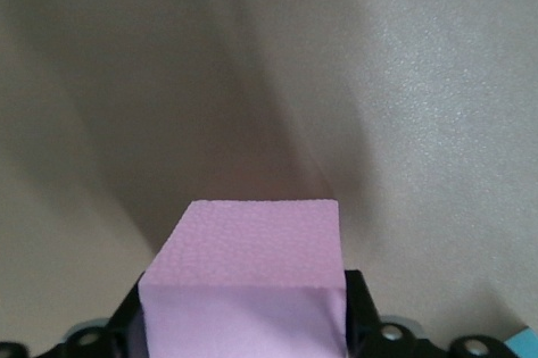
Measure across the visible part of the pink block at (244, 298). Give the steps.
Real size ≈ 5.6 cm
Endpoints: (141, 298), (345, 298)
Apparent size = 345 - 141 = 204 px
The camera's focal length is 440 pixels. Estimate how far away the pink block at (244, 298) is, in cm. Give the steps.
Depth = focal length · real size / apparent size = 440 · 5.6 / 204 = 12.1 cm
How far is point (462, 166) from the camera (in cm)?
16.6
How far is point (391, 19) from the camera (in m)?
0.155
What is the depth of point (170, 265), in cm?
12.9
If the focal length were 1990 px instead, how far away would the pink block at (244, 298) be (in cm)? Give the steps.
Depth = focal length · real size / apparent size = 1990 · 5.6 / 204 = 54.6 cm
